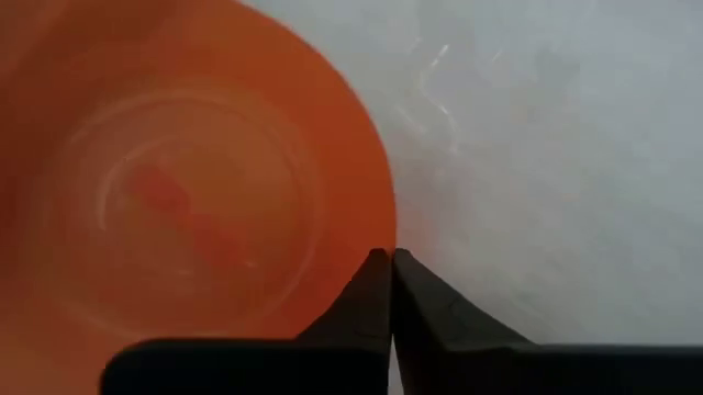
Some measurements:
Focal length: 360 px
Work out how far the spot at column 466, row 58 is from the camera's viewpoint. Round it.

Looks like 15 cm.

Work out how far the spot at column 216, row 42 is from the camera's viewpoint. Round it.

Looks like 15 cm.

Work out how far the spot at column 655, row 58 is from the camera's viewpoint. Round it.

Looks like 13 cm.

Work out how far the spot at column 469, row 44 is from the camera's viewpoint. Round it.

Looks like 15 cm.

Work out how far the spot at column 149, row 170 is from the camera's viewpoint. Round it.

Looks like 15 cm.

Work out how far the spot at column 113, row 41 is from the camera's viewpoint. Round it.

Looks like 15 cm.

